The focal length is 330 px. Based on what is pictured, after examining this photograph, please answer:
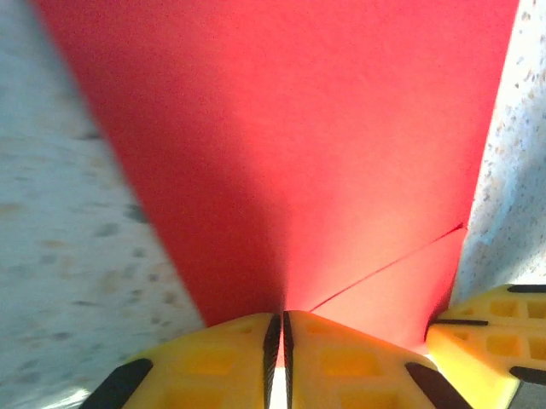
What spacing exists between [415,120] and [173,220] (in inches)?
2.74

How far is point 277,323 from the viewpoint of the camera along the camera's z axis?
8.5 cm

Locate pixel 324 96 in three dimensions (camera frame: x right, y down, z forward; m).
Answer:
(0.011, -0.024, 0.073)

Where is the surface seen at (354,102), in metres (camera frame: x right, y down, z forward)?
(0.019, -0.024, 0.078)

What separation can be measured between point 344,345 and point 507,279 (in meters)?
0.159

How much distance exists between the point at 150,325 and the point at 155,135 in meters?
0.042

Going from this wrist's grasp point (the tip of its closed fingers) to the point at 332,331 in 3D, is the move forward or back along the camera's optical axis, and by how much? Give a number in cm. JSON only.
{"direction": "back", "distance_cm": 1.9}

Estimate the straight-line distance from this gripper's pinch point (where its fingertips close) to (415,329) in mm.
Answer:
80

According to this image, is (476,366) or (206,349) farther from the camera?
(476,366)

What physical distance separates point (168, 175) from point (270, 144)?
22 mm

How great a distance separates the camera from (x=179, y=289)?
0.237ft

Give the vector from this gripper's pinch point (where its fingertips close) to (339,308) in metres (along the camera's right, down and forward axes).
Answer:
(0.020, 0.000, 0.014)

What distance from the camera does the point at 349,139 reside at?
0.082 meters

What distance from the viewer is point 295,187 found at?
0.079 m

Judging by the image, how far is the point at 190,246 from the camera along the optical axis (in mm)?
70

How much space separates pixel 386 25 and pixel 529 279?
20.1 cm

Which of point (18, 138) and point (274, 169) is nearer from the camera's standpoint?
point (18, 138)

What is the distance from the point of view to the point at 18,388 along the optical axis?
62mm

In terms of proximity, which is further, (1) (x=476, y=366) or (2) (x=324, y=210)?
(1) (x=476, y=366)

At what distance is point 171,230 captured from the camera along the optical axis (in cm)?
6.6

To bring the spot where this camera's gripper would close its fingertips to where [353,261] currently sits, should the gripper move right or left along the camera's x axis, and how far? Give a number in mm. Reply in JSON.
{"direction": "right", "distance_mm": 23}

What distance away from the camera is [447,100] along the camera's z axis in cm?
9.5

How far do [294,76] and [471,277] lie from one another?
0.136m

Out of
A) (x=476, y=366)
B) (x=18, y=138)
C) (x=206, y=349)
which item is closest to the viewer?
(x=18, y=138)

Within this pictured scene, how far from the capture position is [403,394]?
53mm

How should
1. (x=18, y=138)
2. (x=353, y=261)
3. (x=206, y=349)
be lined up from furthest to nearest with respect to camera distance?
(x=353, y=261)
(x=206, y=349)
(x=18, y=138)

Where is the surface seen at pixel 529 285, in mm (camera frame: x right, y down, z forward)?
(112, 36, 143)
